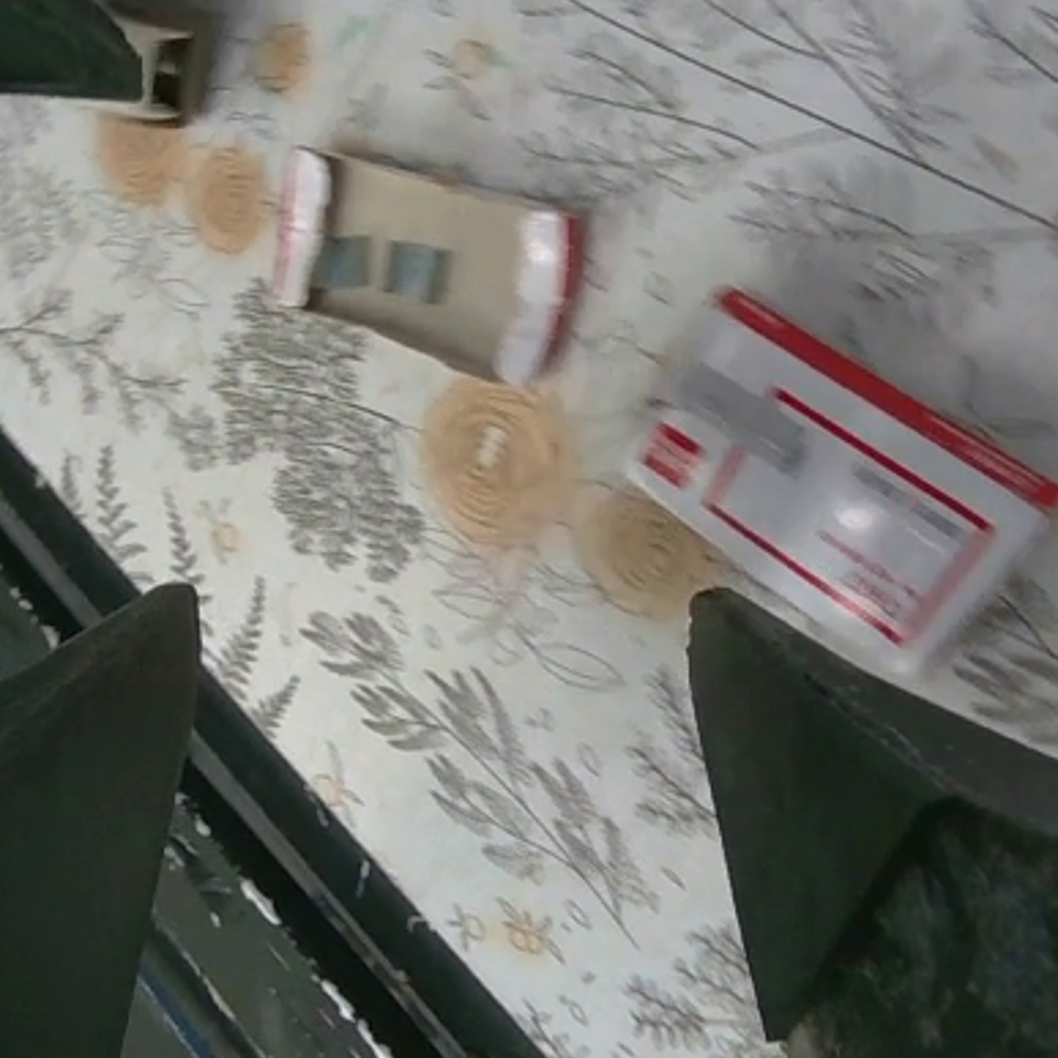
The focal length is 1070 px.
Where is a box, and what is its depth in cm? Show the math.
Pixel: (865, 507)
Edge pixels: (661, 389), (992, 593)
Span in pixels = √((992 - 661)² + (593 - 389)²) = 389 px
Actual span ≈ 6.5 cm
Distance = focal length · actual span / span in pixels = 1070 · 6.5 / 389 = 17.9 cm
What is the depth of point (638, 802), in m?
0.228
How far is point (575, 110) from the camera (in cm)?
22.1
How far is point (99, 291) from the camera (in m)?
0.317
